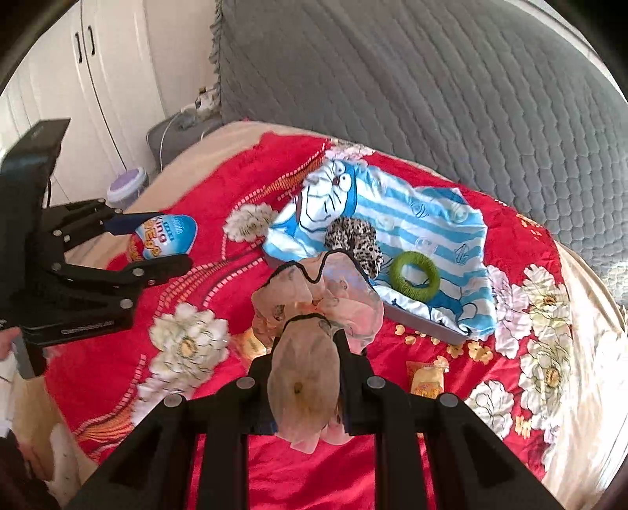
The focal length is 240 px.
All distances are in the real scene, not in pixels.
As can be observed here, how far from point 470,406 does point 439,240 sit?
0.865ft

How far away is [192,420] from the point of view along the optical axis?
0.198ft

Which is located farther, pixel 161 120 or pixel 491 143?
pixel 161 120

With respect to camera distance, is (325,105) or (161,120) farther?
(161,120)

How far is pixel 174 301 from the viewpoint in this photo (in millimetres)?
310

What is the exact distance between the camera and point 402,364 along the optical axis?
0.263 m

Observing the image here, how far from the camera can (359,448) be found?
211 millimetres

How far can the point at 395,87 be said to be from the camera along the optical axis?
41.9 cm

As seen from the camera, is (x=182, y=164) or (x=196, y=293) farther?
(x=182, y=164)

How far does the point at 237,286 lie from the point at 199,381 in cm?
14.2

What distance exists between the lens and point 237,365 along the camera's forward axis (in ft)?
0.885

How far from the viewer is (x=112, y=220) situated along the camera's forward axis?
0.463ft

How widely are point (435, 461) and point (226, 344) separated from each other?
11.05 inches

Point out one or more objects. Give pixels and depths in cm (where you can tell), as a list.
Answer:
- tray (422, 323): 26.9 cm
- headboard (432, 79)
- scrunchie (355, 239): 33.7 cm
- snack (426, 379): 23.0 cm
- ring (414, 277)
- bed (314, 480): 19.0 cm

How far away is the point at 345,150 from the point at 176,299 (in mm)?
451

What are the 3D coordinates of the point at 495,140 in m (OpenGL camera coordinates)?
(0.438, 0.320, -0.382)

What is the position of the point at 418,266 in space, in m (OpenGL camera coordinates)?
(0.155, 0.011, -0.328)

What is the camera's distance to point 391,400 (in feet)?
0.210
